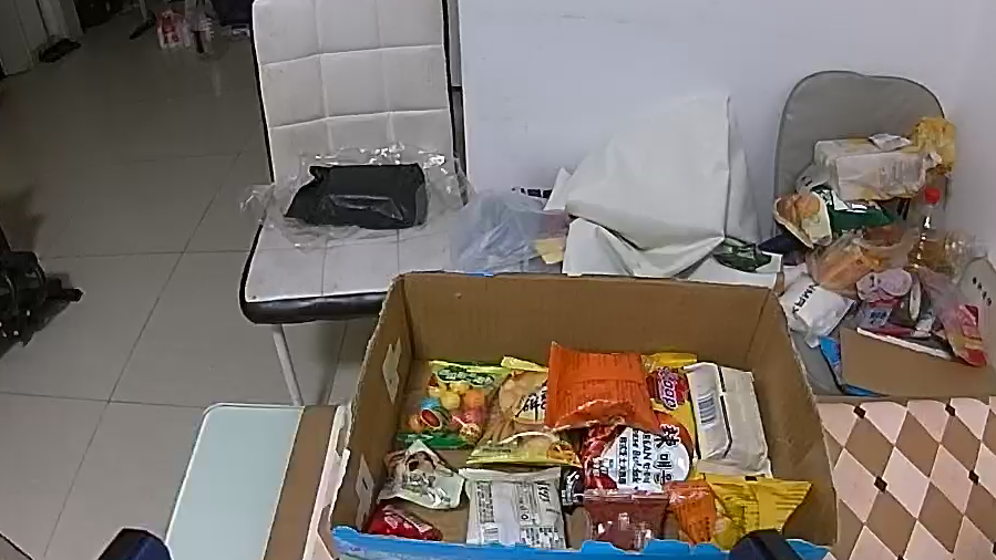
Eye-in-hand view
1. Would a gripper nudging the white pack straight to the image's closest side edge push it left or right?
Right
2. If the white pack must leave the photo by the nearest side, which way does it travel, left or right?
Right
